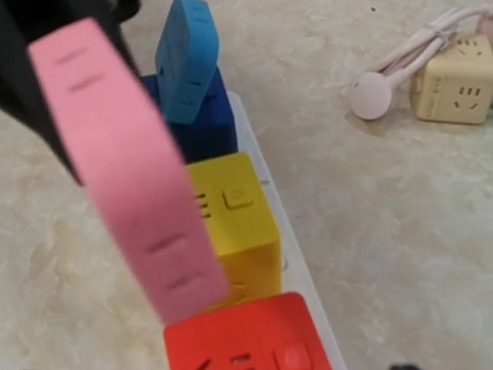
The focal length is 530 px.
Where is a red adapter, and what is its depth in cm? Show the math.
Pixel: (269, 333)
Edges: (165, 331), (316, 331)
Apparent size = 316 - 165 = 151 px
Real size ≈ 5.8 cm
Depth = focal length · real size / apparent size = 530 · 5.8 / 151 = 20.4 cm
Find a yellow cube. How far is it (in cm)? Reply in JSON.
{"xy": [231, 199], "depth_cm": 24.6}
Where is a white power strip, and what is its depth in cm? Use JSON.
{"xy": [297, 280], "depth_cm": 28.1}
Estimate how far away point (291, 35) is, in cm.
51.7
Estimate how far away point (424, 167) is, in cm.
37.5
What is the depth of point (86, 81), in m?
0.101
